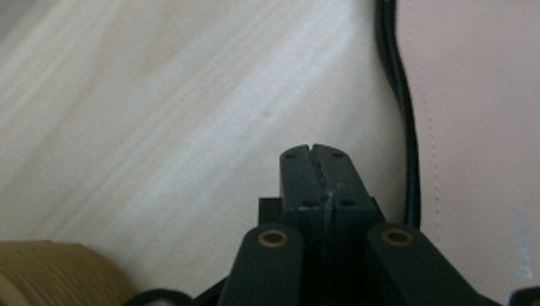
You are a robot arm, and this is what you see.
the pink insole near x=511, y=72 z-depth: 13.1 centimetres
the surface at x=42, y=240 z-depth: 13.5 centimetres
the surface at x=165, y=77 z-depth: 14.5 centimetres
